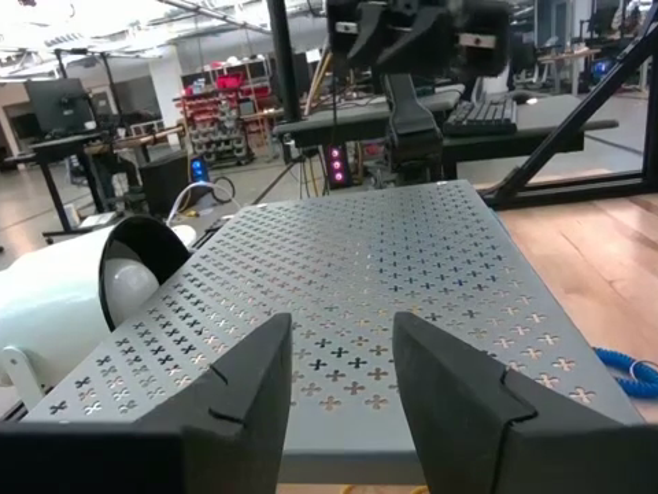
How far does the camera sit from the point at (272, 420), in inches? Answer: 2.9
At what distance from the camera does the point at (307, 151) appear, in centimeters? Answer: 126.3
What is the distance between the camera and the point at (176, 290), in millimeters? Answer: 283
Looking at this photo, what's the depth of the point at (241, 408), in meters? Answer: 0.060
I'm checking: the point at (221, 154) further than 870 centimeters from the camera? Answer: nope
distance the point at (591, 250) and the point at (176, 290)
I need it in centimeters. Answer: 48.7
